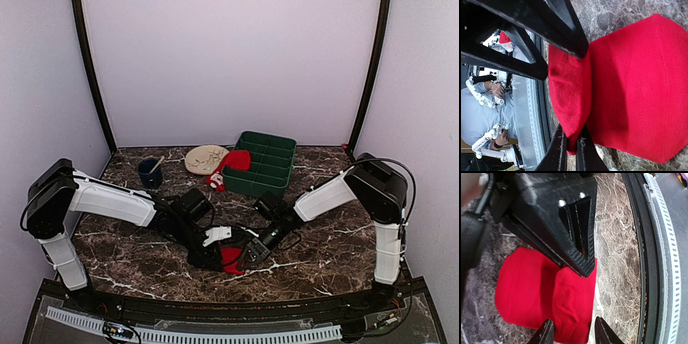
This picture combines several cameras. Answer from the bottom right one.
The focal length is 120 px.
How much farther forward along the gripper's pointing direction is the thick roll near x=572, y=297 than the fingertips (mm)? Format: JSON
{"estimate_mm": 9}
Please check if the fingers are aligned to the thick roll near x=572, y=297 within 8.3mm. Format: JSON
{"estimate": false}
